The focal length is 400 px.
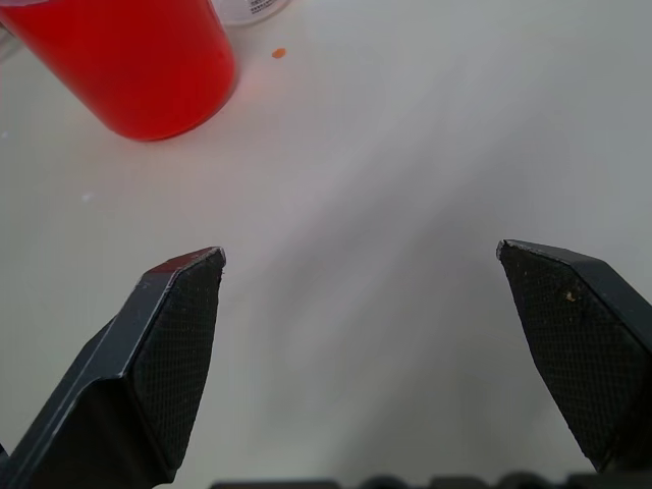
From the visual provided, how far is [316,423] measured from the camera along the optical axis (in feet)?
0.396

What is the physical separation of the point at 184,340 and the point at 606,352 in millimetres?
72

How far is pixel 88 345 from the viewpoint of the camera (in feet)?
0.204

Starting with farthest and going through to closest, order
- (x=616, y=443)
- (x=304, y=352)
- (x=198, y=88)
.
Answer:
1. (x=198, y=88)
2. (x=304, y=352)
3. (x=616, y=443)

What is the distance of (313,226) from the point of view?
157 mm

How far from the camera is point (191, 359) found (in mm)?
78

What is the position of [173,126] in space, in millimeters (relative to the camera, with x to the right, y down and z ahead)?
(-71, -59, 197)

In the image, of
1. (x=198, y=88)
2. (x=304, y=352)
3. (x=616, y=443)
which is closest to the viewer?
(x=616, y=443)

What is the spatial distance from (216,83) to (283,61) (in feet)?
0.126

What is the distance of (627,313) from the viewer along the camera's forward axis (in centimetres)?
6.3

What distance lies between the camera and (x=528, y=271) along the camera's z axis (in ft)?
0.293

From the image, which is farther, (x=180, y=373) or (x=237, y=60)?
(x=237, y=60)

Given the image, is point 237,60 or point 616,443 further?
point 237,60

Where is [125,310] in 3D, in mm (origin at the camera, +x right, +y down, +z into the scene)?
(-32, 10, 67)

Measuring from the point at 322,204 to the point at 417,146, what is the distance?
46mm

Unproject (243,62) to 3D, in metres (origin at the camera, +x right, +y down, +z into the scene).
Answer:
(-0.041, -0.101, 0.218)

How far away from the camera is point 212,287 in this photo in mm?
94

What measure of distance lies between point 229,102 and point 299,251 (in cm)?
10.2

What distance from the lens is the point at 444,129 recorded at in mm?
165

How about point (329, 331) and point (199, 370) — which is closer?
point (199, 370)

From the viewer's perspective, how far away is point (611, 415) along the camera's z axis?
6.4 cm
